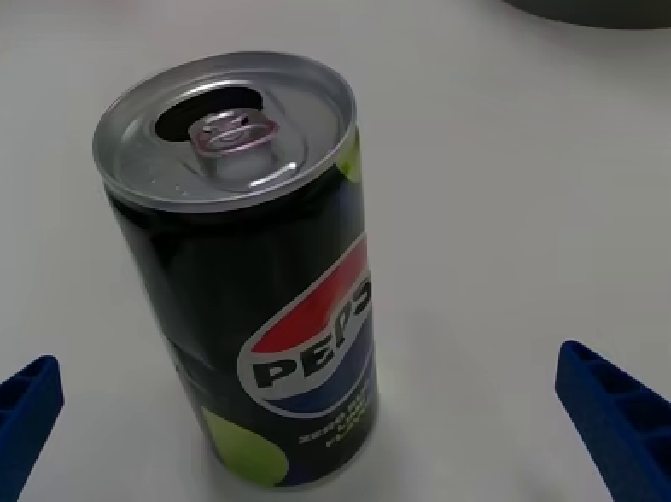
<question>gripper aperture needed for the can seen at (243,214)?</question>
<answer>About 46 millimetres.</answer>
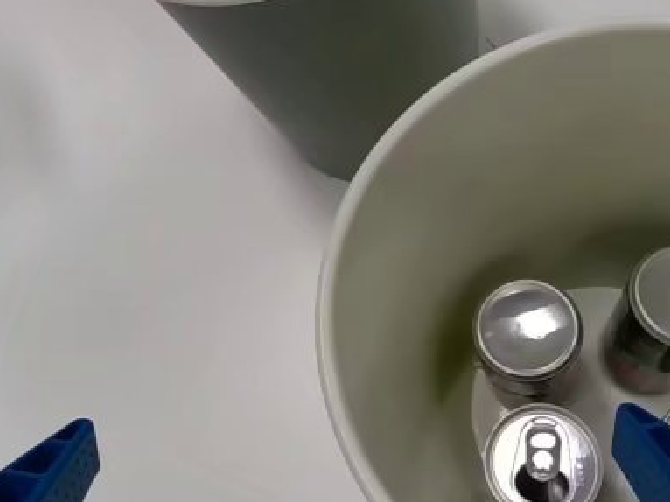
<question>gripper aperture needed for the small silver can seen at (532,340)?</question>
<answer>About 53 millimetres.</answer>
